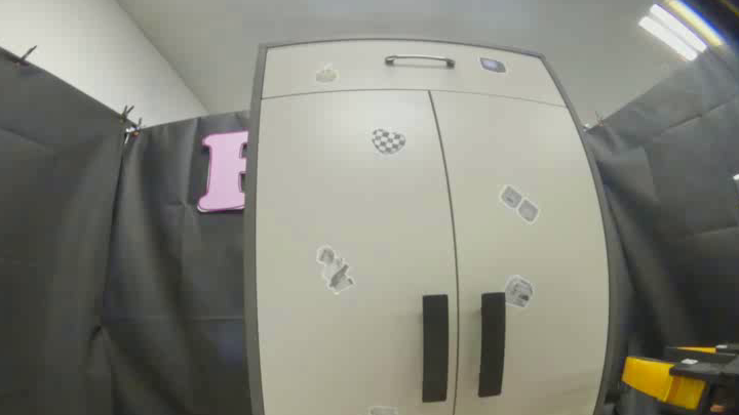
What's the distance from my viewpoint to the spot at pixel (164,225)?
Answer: Roughly 0.880 metres.
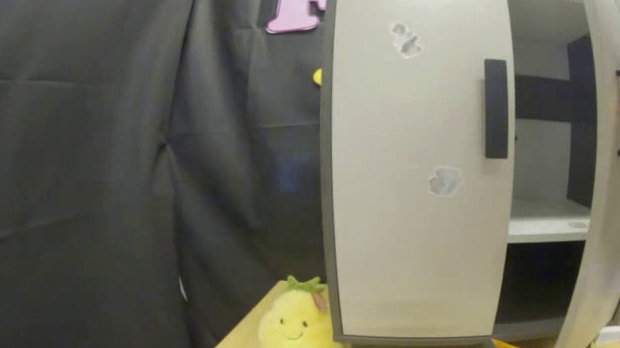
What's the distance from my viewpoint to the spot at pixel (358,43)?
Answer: Roughly 0.415 metres.
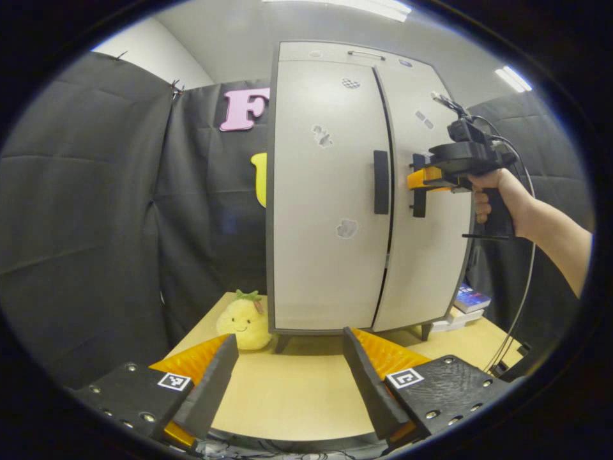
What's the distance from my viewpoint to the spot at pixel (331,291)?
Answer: Roughly 0.456 metres.
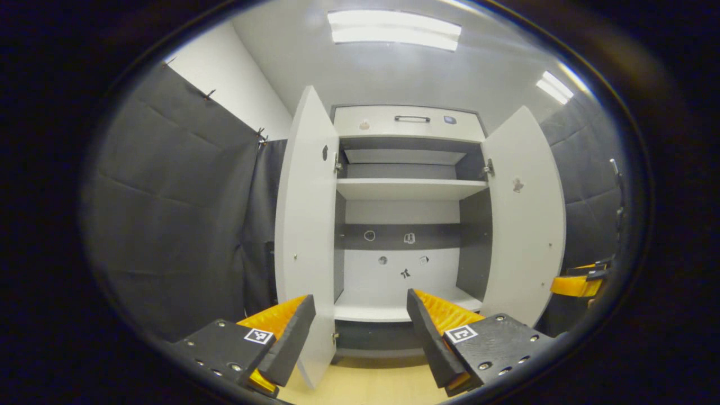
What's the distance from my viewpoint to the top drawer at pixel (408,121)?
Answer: Roughly 0.504 metres.
